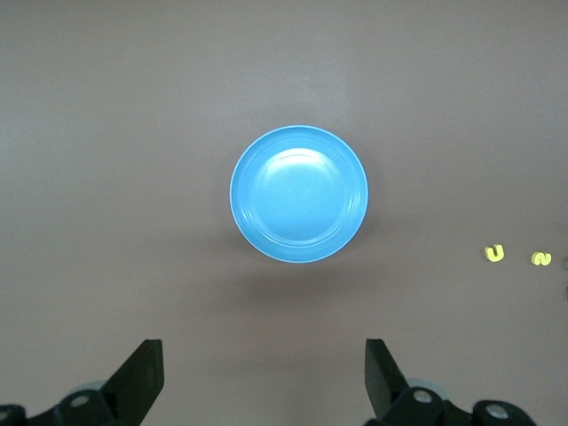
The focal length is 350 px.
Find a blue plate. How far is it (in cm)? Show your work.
Pixel: (298, 182)
Opposite edges: (230, 193), (367, 193)
Span in pixels = 367 - 230 = 137 px
Actual span ≈ 19.7 cm
Depth = focal length × actual span / span in pixels = 350 × 19.7 / 137 = 50.3 cm
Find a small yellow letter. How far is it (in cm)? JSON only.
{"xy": [493, 255], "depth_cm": 52.3}
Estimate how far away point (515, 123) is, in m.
0.49
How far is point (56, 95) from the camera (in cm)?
49.7
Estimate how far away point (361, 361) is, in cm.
55.6
